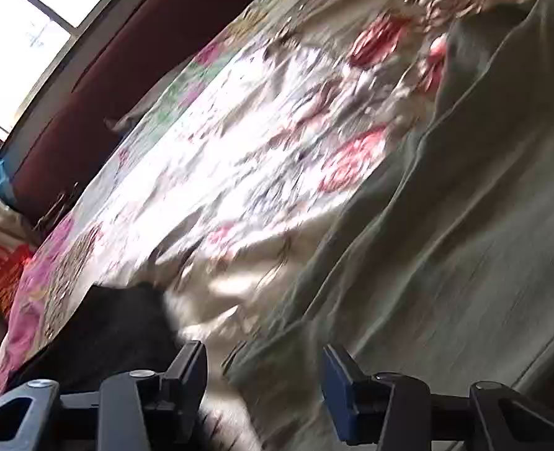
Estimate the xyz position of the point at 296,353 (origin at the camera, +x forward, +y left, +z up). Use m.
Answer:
(0.230, -0.010, -0.065)

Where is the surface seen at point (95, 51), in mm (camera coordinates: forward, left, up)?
(2111, 911, 895)

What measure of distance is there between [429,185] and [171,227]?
375 mm

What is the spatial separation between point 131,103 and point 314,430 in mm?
2129

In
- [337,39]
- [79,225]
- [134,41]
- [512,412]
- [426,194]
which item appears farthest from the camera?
[134,41]

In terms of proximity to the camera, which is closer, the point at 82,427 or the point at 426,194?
the point at 82,427

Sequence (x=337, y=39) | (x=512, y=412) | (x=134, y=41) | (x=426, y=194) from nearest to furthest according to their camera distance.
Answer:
(x=512, y=412) → (x=426, y=194) → (x=337, y=39) → (x=134, y=41)

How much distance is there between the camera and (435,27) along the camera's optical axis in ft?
1.259

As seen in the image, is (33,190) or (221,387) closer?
(221,387)

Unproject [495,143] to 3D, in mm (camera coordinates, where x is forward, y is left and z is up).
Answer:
(213, -111, 42)

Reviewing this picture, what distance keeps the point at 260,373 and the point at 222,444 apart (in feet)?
0.187

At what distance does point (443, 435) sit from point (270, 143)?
0.422 metres

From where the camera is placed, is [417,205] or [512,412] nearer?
[512,412]

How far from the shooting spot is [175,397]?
0.346 ft

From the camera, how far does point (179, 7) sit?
6.563 ft

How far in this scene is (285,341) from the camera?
23.9 cm

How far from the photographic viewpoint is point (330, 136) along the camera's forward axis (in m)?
0.396

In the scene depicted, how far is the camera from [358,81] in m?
0.429

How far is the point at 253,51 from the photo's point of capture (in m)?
0.788

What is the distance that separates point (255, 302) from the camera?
1.026ft

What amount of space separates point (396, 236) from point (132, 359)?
0.224 meters

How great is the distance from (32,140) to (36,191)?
0.284 metres

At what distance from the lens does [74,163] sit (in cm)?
212.2
